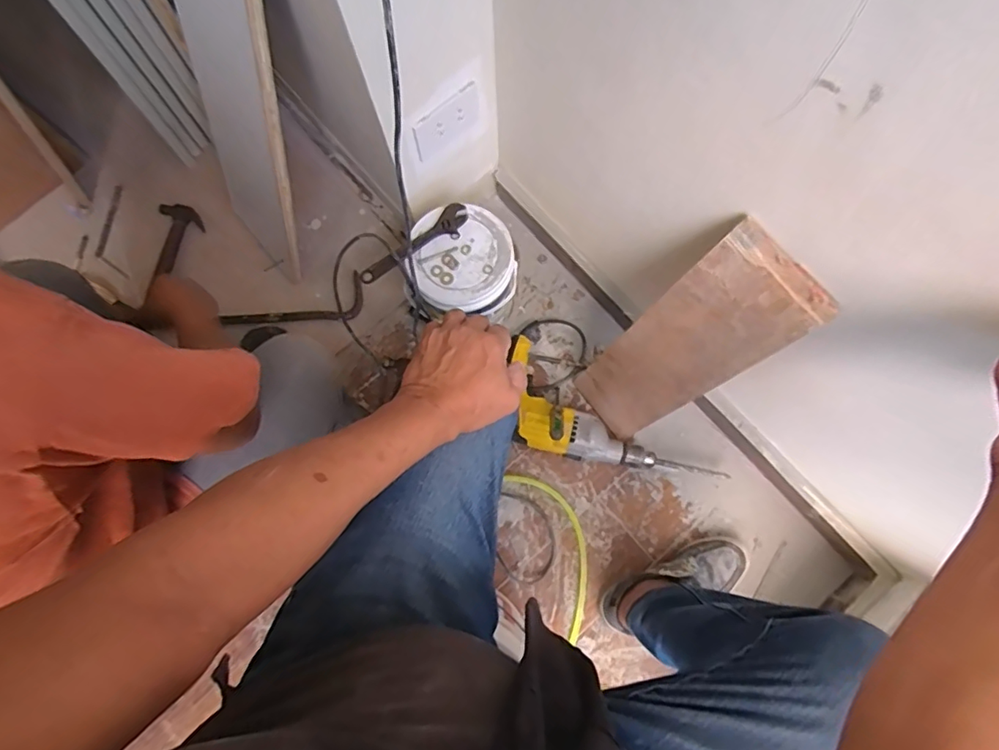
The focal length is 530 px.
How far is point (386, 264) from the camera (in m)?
0.826
